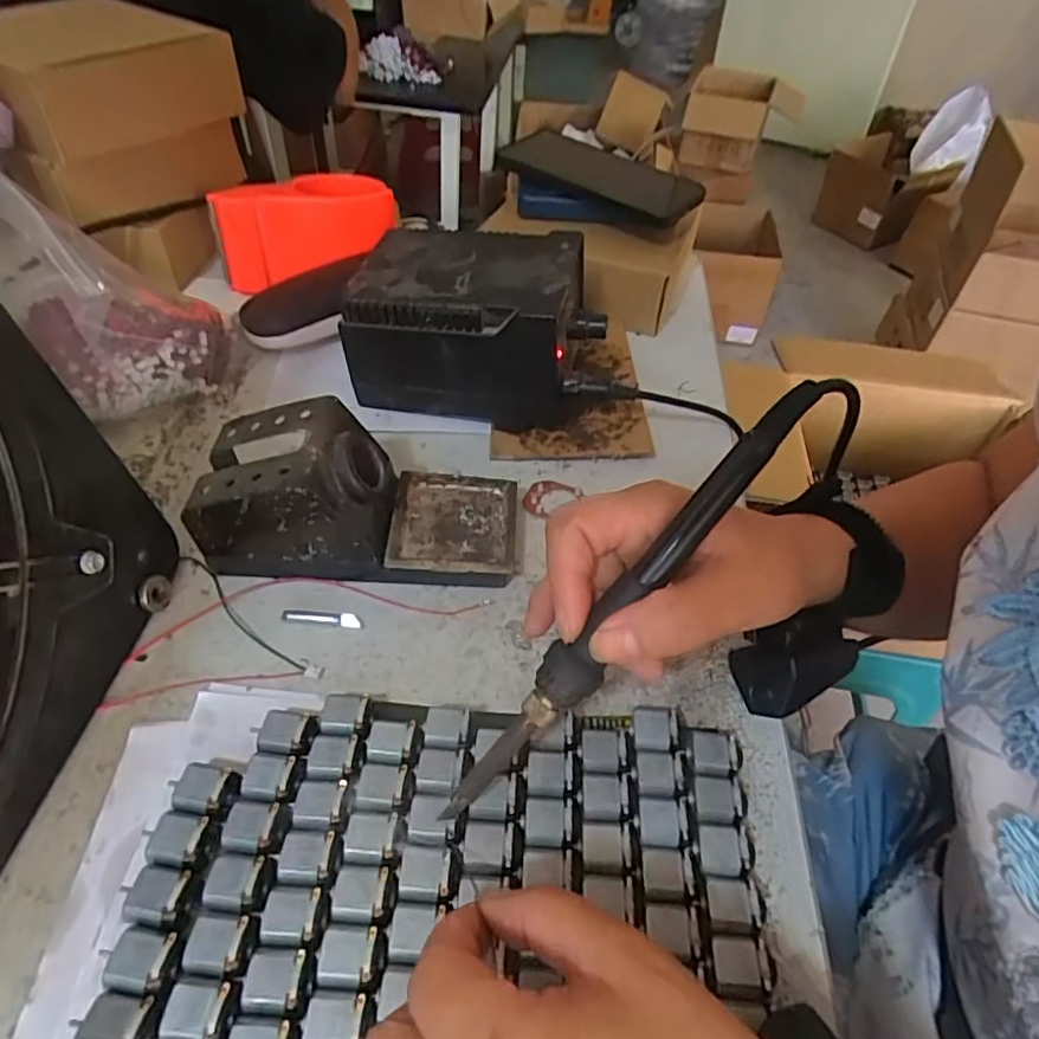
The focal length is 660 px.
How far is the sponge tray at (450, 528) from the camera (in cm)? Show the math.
Opposite edges: (389, 529), (517, 529)
Physical size ≈ 7.3 cm
Size in the image = 517 − 389 = 128 px
Distance = focal length × physical size / size in the image = 660 × 7.3 / 128 = 37.6 cm
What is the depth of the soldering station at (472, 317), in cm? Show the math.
Opposite edges: (339, 329), (604, 329)
Physical size ≈ 18.1 cm
Size in the image = 604 − 339 = 265 px
Distance = focal length × physical size / size in the image = 660 × 18.1 / 265 = 45.1 cm
